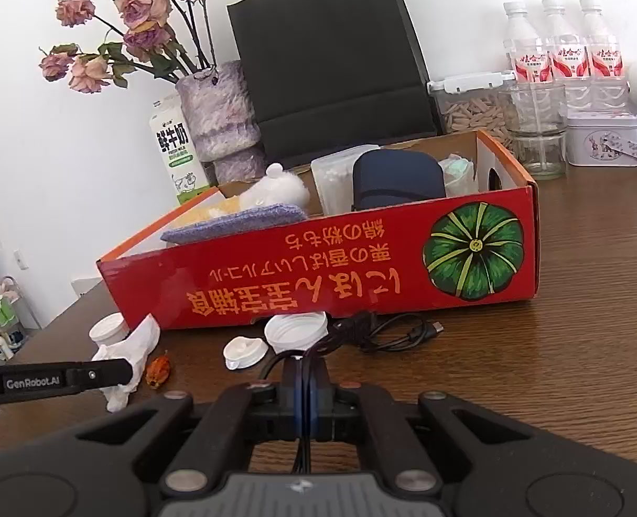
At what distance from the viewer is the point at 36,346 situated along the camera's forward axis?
0.381 m

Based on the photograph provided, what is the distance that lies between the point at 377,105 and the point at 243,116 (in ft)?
0.710

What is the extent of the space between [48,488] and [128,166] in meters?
0.939

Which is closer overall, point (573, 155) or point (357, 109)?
point (573, 155)

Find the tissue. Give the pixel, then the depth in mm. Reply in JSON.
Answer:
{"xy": [135, 352], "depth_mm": 255}

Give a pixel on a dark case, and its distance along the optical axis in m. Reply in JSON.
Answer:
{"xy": [397, 182], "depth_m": 0.280}

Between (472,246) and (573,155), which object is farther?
(573,155)

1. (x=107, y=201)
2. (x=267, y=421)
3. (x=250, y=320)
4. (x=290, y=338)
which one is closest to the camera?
(x=267, y=421)

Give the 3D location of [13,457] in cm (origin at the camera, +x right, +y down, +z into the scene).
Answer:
(-5.5, 3.5, 4.7)

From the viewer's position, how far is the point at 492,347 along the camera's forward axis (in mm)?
198

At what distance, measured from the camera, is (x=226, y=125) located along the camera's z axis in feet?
1.886

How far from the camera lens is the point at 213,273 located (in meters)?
0.258

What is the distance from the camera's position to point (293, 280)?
9.62 inches

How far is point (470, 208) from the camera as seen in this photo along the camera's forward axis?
0.639 feet

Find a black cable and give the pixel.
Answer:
(381,333)

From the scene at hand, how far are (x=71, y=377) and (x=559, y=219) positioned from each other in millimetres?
386

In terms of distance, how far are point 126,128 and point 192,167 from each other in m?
0.291

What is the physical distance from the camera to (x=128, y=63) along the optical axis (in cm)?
54.0

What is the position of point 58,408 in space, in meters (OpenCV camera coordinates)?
(-0.214, 0.122, 0.251)

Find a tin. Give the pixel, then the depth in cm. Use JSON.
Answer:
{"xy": [604, 140], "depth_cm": 37.1}

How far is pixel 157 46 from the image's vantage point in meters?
0.486
